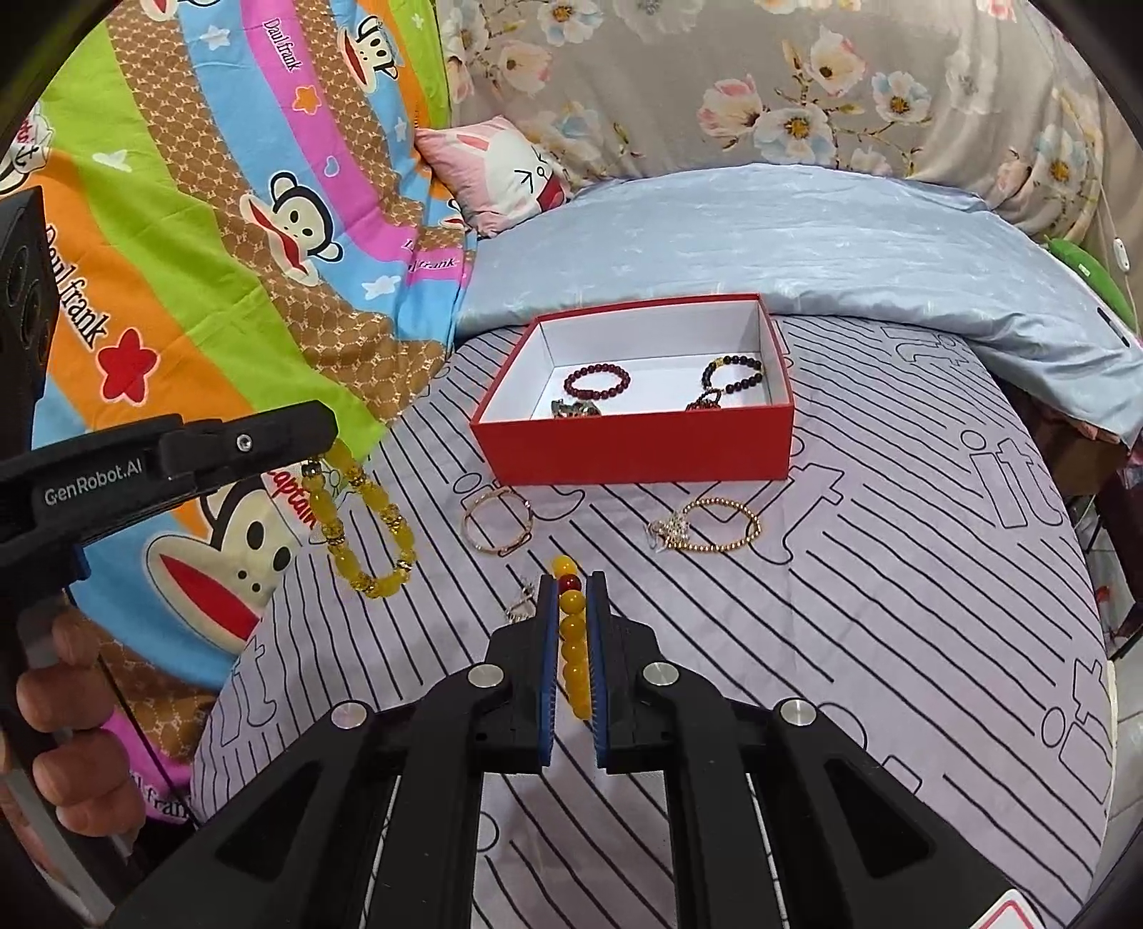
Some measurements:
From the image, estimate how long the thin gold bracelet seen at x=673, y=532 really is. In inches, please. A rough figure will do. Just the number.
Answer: 3
